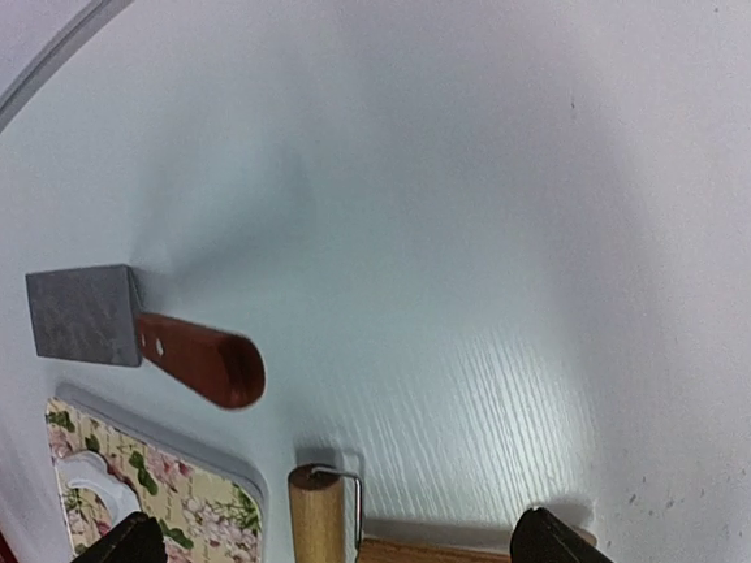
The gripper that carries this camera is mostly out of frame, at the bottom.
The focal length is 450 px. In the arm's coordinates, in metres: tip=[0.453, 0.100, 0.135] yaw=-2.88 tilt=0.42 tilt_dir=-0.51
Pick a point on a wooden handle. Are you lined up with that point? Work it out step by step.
Wooden handle: at (216, 363)
Spot straight below the gripper: (429, 370)
Error right in the image ≈ -0.057 m
Error up in the image ≈ 0.027 m
Image right, in the arm's axes = (cos(yaw), sin(yaw)) = (cos(-2.88), sin(-2.88)) = (-0.966, -0.259)
Image up, in the arm's axes = (-sin(yaw), cos(yaw)) = (0.259, -0.966)
Move = error right × image right + error up × image up = -0.057 × (-0.966, -0.259) + 0.027 × (0.259, -0.966) = (0.062, -0.011) m
New position = tip + move = (0.453, 0.100) + (0.062, -0.011) = (0.515, 0.089) m
Distance to move = √(0.062² + (-0.011)²) = 0.063 m
Lined up (within 0.02 m)? 0.063 ≥ 0.02, so no
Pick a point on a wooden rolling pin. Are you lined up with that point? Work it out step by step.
Wooden rolling pin: at (315, 493)
Spot straight below the gripper: (429, 370)
Error right in the image ≈ -0.053 m
Error up in the image ≈ -0.067 m
Image right, in the arm's axes = (cos(yaw), sin(yaw)) = (cos(-2.88), sin(-2.88)) = (-0.966, -0.259)
Image up, in the arm's axes = (-sin(yaw), cos(yaw)) = (0.259, -0.966)
Move = error right × image right + error up × image up = -0.053 × (-0.966, -0.259) + (-0.067) × (0.259, -0.966) = (0.034, 0.078) m
New position = tip + move = (0.453, 0.100) + (0.034, 0.078) = (0.487, 0.178) m
Distance to move = √(0.034² + 0.078²) = 0.085 m
Lined up (within 0.02 m)? 0.085 ≥ 0.02, so no
